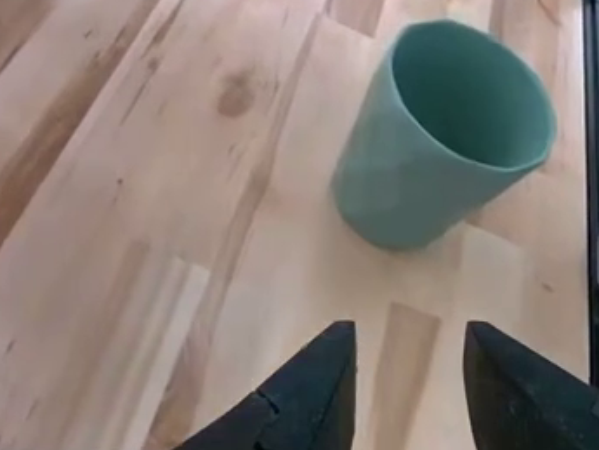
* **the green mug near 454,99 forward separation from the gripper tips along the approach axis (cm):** 22.2
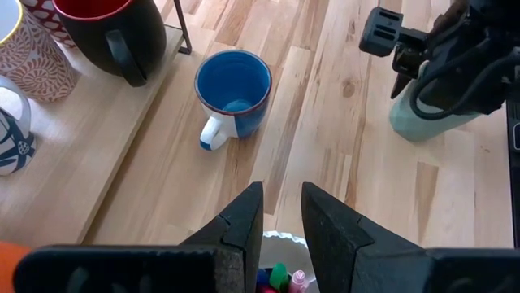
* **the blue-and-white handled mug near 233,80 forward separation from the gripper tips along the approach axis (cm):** 26.2
